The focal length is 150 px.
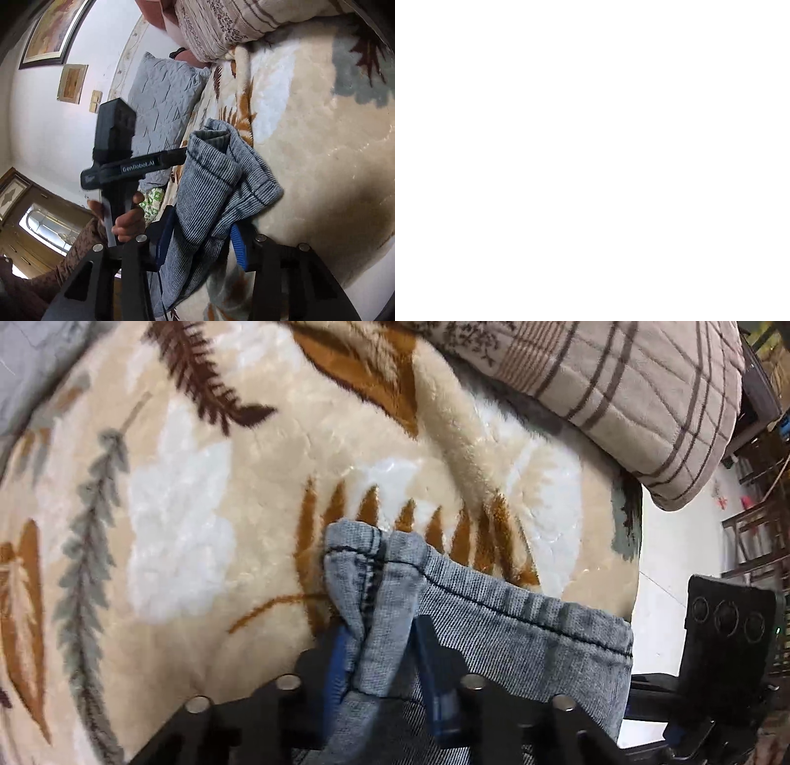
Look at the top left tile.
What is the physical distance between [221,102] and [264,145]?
0.165 meters

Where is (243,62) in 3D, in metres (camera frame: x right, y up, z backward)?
(0.055, 0.135, -0.153)

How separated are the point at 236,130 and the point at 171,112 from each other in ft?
1.662

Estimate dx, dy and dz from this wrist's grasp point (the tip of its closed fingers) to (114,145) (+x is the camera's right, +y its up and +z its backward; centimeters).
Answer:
(-9.5, 6.2, -1.8)

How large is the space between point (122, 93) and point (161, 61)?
468 millimetres

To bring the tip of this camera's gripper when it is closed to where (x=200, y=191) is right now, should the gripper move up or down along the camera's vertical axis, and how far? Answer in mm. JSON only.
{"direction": "up", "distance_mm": 22}

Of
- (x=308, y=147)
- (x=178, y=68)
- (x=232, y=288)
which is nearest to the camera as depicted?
(x=308, y=147)

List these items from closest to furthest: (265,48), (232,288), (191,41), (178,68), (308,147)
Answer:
(308,147), (232,288), (265,48), (191,41), (178,68)

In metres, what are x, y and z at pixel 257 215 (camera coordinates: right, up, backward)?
(0.040, -0.033, -0.098)

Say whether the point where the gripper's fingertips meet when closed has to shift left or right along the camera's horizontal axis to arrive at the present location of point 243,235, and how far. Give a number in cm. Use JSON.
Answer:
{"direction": "right", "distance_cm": 2.5}

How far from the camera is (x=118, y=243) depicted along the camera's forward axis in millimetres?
164

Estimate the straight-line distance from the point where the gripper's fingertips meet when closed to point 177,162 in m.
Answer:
0.047

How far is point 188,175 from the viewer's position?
107 mm

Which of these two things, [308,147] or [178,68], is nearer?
[308,147]

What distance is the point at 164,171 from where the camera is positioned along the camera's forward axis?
68.4cm

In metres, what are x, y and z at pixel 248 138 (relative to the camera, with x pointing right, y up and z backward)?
(0.042, 0.026, -0.126)

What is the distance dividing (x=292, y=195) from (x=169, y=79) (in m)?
0.625

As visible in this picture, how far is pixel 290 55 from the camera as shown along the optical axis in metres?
0.082

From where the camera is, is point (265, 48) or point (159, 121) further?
point (159, 121)

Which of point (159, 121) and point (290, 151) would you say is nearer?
point (290, 151)

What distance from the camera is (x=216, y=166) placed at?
0.094m

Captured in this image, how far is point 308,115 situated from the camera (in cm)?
7.0

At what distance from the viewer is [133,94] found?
0.604 metres

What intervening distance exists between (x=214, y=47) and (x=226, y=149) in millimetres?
279

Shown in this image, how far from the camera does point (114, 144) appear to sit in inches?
5.71

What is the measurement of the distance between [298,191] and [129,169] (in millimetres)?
129

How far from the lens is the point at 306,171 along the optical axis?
0.069 metres
